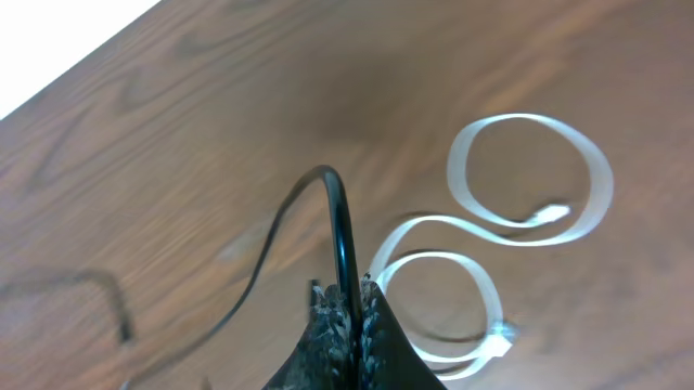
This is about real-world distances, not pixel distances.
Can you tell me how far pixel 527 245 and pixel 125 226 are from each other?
38.6 centimetres

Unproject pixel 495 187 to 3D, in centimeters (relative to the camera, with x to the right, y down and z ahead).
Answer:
(13.3, -0.5, 30.9)

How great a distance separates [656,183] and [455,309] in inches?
7.69

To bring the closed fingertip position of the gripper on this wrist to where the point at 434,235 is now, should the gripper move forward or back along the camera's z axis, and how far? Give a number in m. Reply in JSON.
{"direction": "forward", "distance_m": 0.214}

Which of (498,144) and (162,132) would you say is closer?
(498,144)

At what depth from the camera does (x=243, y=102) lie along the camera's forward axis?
1.206 feet

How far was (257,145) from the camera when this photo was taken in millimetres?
355

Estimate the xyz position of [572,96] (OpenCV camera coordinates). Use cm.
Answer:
(20.5, -8.7, 31.3)

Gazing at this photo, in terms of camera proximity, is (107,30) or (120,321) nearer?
(120,321)

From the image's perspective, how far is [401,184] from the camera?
0.32 meters

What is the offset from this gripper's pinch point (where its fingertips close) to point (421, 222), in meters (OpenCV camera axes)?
(0.069, -0.009, 0.218)

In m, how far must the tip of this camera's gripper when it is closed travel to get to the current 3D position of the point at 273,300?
0.24

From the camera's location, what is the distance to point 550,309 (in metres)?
0.28

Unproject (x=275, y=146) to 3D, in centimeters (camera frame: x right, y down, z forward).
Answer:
(-6.8, -4.7, 35.1)

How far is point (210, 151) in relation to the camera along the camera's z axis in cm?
36.2

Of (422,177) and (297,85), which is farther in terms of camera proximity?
(297,85)

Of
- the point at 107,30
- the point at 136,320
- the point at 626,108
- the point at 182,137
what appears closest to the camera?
the point at 626,108

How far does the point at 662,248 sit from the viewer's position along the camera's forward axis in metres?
0.28

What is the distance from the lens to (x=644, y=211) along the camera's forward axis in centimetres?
28.5

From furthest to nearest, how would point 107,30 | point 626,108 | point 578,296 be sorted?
point 107,30, point 626,108, point 578,296

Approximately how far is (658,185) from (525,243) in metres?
0.12

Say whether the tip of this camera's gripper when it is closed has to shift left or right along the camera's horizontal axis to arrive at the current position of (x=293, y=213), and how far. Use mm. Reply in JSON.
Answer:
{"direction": "left", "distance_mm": 48}

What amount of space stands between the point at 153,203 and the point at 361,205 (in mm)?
216

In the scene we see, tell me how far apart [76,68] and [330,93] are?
1.029 feet

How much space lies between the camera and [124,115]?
15.31 inches

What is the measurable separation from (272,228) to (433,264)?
0.15m

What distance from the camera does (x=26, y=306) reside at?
0.36 m
